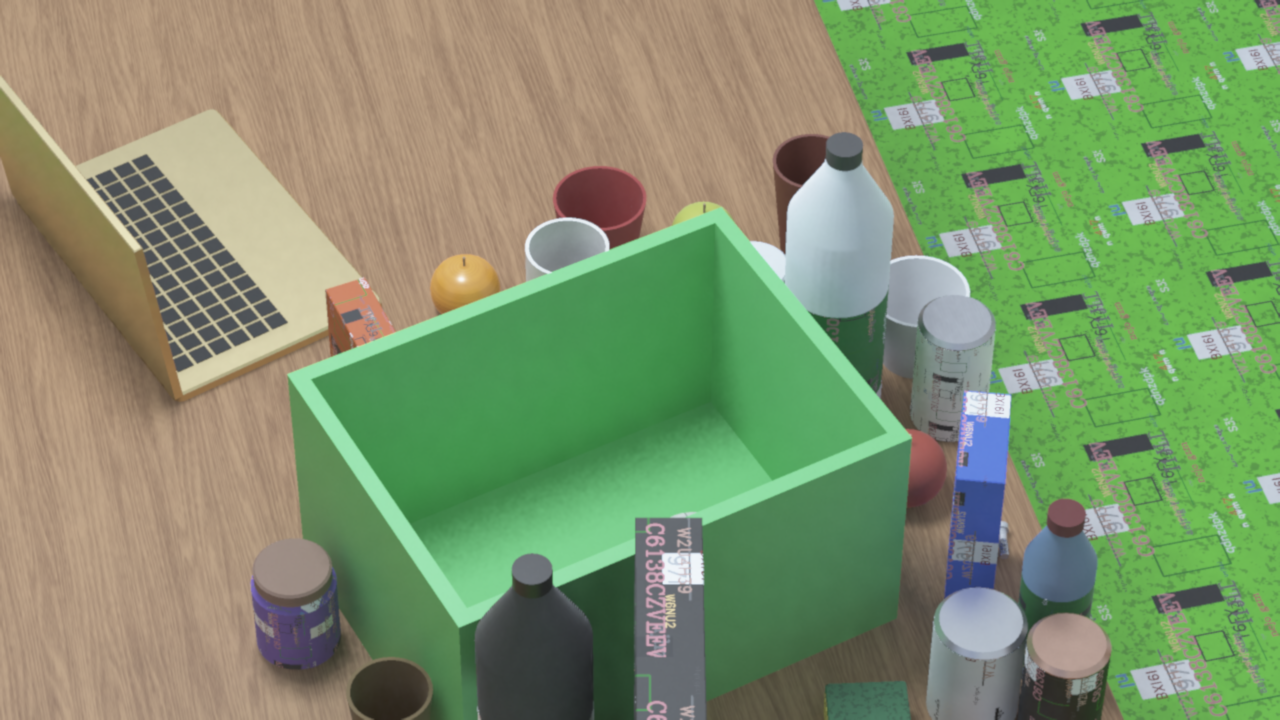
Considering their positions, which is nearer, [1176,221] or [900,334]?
[900,334]

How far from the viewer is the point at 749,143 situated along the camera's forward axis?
3.474 meters

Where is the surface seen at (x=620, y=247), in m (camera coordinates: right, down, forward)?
(-0.016, -0.093, 3.062)

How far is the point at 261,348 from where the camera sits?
326.9 cm

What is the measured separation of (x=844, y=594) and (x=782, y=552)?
0.106 m

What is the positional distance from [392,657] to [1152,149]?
182.1 cm

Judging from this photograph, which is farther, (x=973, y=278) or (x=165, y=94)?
(x=973, y=278)

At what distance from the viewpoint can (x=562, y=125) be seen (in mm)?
3490

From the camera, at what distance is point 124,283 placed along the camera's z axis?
317.7 cm

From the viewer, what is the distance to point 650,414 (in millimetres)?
3207

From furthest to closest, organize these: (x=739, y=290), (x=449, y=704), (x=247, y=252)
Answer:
(x=247, y=252) > (x=739, y=290) > (x=449, y=704)

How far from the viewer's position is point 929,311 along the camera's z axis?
314.9 cm

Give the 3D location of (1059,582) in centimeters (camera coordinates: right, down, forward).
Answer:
(33.1, 17.6, 292.8)

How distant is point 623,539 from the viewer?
312.8cm

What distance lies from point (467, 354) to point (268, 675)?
0.308 meters

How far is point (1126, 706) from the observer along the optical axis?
387.5 centimetres

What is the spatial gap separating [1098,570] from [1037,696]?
3.645ft
